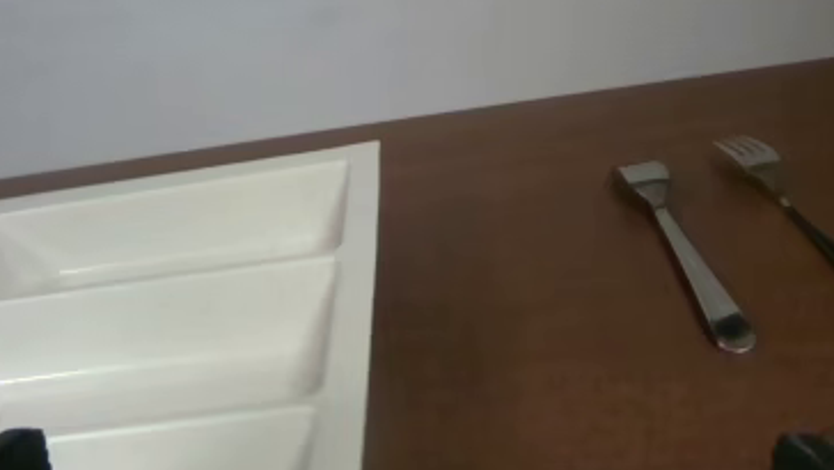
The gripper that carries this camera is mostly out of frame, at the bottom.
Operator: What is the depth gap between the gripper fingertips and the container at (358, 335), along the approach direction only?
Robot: 0.155 m.
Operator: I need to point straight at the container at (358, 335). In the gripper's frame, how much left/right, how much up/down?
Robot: 0.017 m left, 0.089 m down.
